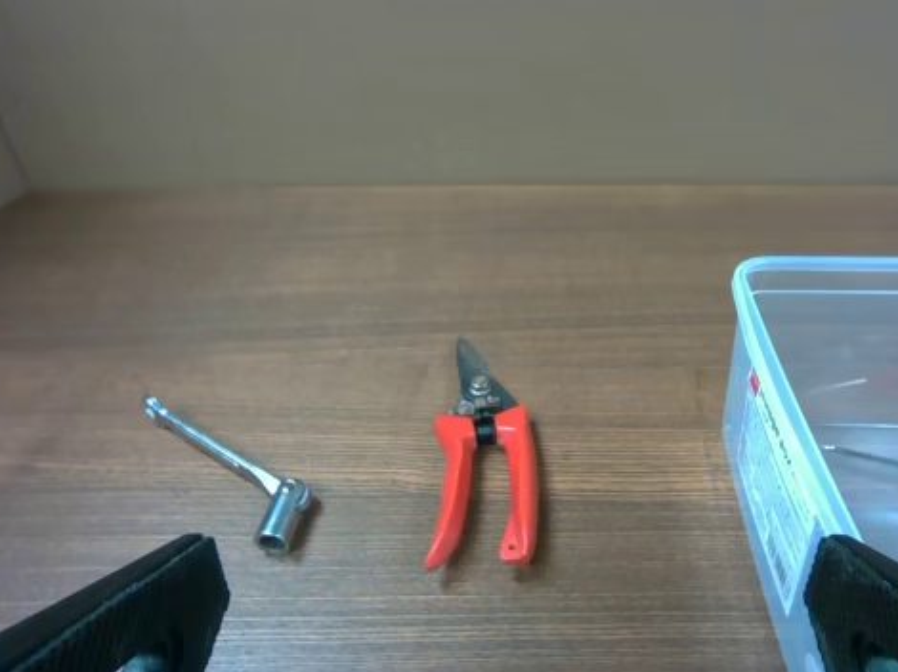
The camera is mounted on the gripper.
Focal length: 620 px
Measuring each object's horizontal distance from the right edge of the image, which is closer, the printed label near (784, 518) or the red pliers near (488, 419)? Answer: the printed label
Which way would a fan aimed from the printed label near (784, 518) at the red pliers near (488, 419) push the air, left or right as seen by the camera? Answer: left
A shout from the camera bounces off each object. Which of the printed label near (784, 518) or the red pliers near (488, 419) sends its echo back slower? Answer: the red pliers
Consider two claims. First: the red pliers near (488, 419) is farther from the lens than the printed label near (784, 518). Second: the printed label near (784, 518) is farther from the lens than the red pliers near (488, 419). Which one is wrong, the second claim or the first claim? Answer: the second claim
